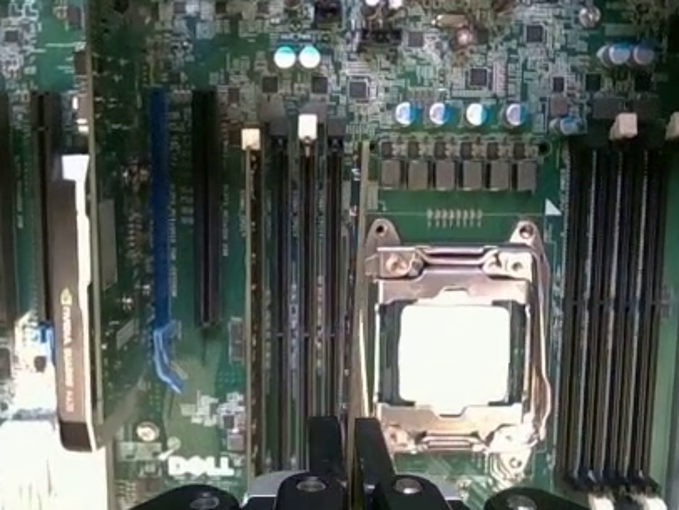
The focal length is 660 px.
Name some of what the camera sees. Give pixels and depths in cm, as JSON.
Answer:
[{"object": "board", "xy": [30, 79], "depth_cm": 24.3}, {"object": "processor", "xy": [452, 350], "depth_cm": 25.9}]

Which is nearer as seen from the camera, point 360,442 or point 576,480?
point 360,442

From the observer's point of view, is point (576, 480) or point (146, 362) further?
point (576, 480)

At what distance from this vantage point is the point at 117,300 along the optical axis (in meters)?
0.202

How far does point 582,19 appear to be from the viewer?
0.251m

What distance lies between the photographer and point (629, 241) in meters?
0.261

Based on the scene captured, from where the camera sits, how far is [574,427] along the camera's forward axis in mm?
272

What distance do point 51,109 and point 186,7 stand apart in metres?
0.064

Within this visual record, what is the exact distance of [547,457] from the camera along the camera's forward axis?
27.4 centimetres

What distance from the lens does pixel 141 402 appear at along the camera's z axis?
0.859 ft

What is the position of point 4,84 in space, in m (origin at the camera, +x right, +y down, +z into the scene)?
(-0.129, -0.066, 0.243)

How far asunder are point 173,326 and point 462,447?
124 mm

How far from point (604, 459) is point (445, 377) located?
2.99 inches

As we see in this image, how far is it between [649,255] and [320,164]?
132mm

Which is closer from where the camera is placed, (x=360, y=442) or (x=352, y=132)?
(x=360, y=442)

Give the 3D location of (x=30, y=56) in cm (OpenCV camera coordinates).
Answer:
(-11.9, -7.6, 24.2)

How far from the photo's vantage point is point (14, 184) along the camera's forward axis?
9.70 inches

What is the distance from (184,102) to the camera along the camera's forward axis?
248 mm
